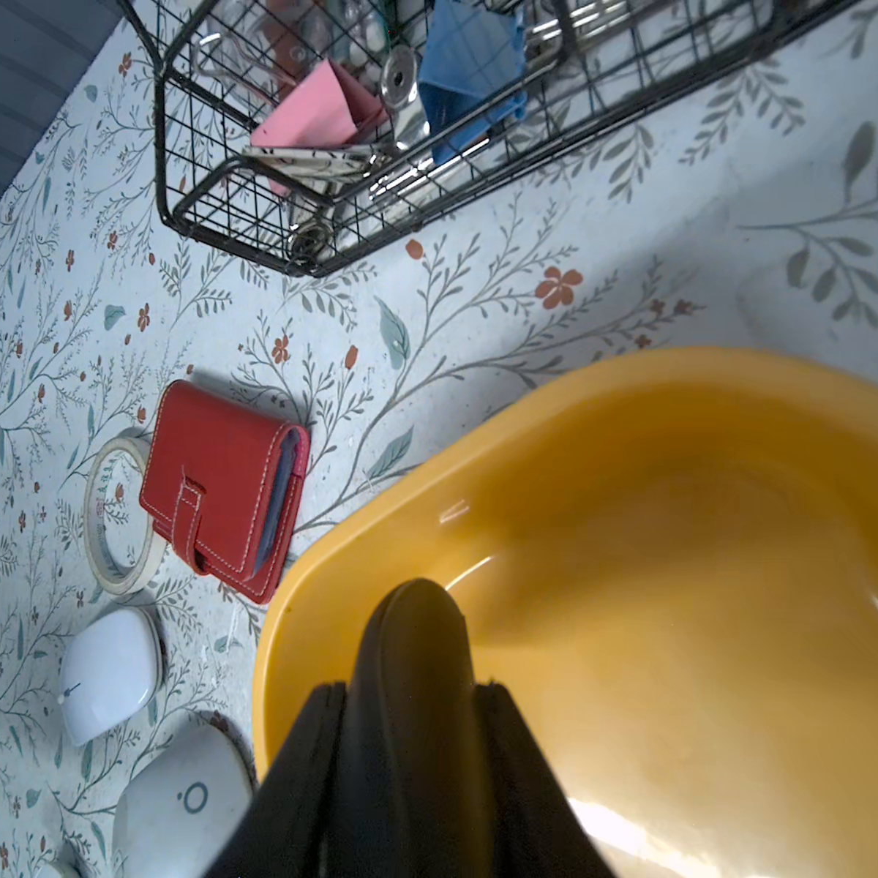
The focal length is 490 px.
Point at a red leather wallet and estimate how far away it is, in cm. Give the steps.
Position in the image: (227, 462)
Opposite edges: (197, 572), (242, 406)
Size in pixels = sqrt((242 - 197)^2 + (572 - 406)^2) = 172 px
Actual size ≈ 8.1 cm
Depth = focal length * actual size / size in pixels = 490 * 8.1 / 172 = 23.1 cm
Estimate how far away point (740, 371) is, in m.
0.078
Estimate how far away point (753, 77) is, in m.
0.135
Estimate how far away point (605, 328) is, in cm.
15.4
